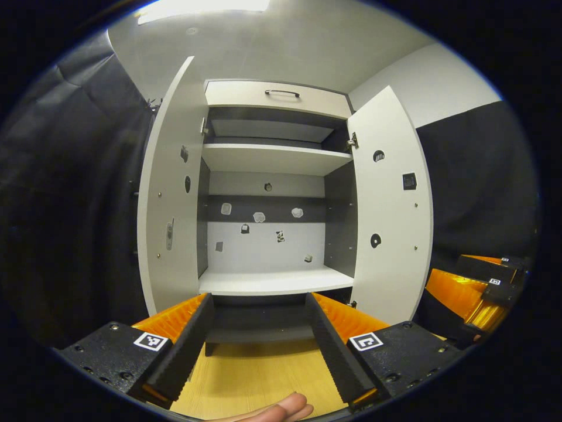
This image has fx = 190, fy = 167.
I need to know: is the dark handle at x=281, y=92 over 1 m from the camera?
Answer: no
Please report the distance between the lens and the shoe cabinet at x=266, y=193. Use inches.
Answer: I'd say 31.3 in.
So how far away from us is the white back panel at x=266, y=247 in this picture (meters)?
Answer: That's 0.783 m.
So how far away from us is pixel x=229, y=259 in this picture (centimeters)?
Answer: It's roughly 74.8 cm from the lens.
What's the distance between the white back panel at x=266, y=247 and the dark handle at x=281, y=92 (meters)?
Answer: Roughly 0.687 m in a straight line.
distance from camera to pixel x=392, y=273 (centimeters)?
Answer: Roughly 36.9 cm.
